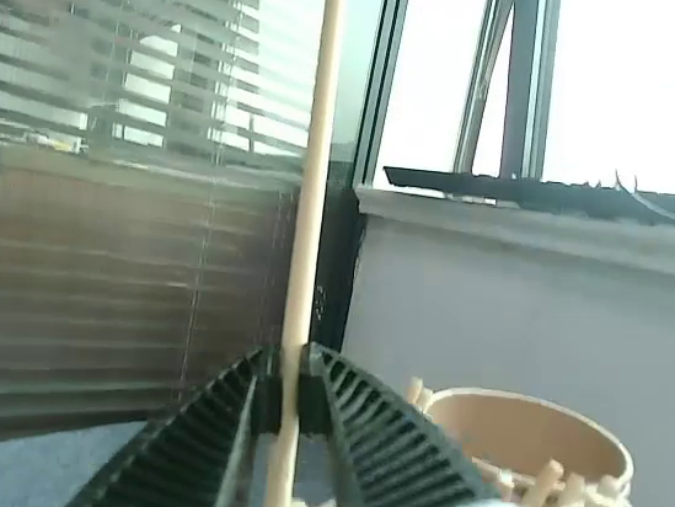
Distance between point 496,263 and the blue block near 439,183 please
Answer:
Not in frame.
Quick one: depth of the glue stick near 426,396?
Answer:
Not in this picture.
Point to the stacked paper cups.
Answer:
Can't see any stacked paper cups.
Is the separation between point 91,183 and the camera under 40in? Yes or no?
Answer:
Yes.
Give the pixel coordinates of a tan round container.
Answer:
546,437
